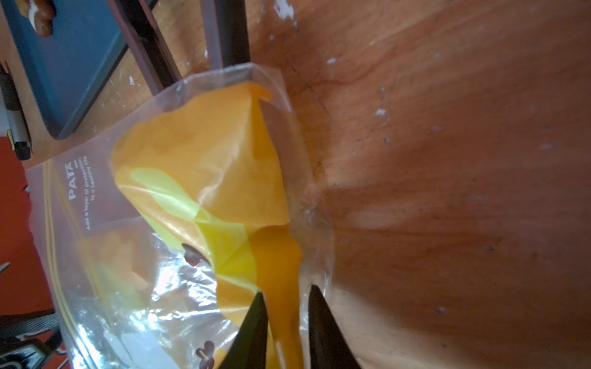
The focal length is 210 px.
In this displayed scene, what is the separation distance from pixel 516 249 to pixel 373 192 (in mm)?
45

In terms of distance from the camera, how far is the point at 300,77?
0.301ft

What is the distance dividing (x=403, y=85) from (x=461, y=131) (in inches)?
0.94

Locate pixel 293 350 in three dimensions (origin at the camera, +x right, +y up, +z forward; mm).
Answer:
(2, -60, 78)

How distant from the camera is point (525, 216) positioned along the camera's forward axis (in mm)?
64

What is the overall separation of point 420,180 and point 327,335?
6.0 cm

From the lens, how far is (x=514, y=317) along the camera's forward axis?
0.070 m

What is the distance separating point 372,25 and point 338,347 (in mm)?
101

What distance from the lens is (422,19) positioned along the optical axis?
0.067m

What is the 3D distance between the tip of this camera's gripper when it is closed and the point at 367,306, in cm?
3.7

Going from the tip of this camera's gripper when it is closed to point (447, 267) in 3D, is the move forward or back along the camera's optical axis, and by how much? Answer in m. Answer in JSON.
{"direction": "back", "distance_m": 0.018}

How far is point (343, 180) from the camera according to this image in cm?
9.1

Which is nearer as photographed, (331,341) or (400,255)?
(331,341)

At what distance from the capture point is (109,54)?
0.163m

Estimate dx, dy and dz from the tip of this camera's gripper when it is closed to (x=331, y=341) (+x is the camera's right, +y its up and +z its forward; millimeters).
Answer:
(13, 4, -31)

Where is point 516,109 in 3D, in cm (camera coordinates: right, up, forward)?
(6.6, 1.9, 6.0)

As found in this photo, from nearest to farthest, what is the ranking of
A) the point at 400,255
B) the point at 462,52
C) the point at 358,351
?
the point at 462,52, the point at 400,255, the point at 358,351

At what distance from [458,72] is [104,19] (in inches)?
9.06

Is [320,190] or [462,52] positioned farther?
[320,190]

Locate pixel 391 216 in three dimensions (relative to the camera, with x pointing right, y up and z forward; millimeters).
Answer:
(42, -14, 84)

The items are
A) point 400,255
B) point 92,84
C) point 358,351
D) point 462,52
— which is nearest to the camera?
point 462,52

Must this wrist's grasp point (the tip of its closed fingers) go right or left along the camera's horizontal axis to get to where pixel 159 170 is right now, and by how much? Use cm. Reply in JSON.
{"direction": "left", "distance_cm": 4.3}

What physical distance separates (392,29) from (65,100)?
1.091 ft

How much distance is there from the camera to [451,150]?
0.070 m

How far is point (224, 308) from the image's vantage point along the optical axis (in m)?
0.080

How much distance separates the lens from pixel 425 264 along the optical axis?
8.1 centimetres

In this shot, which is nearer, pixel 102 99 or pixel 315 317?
pixel 315 317
